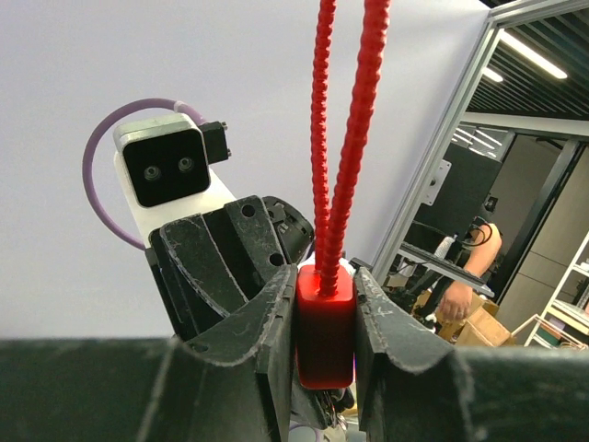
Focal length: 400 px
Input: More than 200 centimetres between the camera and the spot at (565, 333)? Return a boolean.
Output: true
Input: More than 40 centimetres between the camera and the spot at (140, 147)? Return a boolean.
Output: false
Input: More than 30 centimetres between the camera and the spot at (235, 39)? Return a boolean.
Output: true
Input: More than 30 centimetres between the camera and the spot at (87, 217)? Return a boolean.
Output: true
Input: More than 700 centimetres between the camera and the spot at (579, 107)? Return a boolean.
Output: false
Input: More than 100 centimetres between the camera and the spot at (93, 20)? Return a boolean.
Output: false
